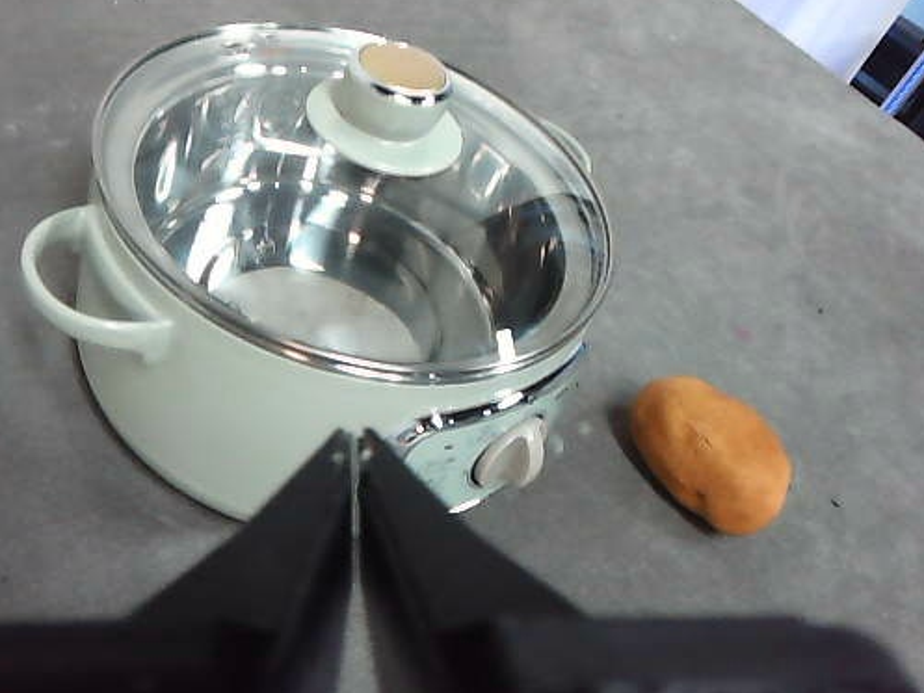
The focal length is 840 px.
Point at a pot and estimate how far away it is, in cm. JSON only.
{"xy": [330, 238], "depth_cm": 50.3}
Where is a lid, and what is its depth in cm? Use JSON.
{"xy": [333, 194], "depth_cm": 48.6}
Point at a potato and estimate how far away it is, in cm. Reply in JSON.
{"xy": [701, 439], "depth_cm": 45.1}
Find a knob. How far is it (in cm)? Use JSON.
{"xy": [512, 461], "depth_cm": 35.5}
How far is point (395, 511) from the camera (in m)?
0.10
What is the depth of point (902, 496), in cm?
52.2
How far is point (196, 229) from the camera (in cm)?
45.4
